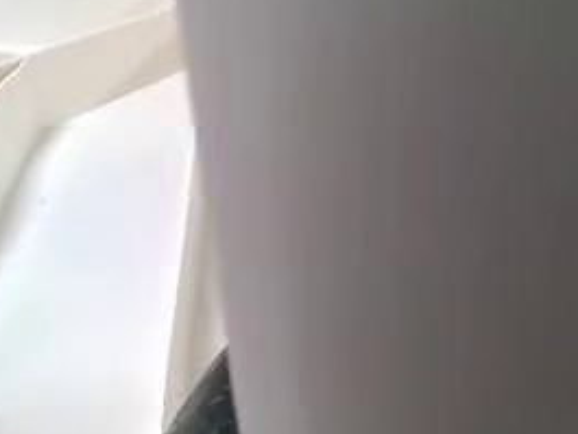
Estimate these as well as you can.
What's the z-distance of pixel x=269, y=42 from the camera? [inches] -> About 2.1 inches from the camera.
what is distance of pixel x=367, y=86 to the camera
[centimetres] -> Depth: 4.9 centimetres.
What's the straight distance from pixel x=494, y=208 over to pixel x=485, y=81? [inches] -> The distance is about 0.3 inches.
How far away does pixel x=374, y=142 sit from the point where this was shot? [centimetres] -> 5.0 centimetres, roughly.
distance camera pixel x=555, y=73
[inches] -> About 1.8 inches from the camera.
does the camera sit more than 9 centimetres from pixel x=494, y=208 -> No.
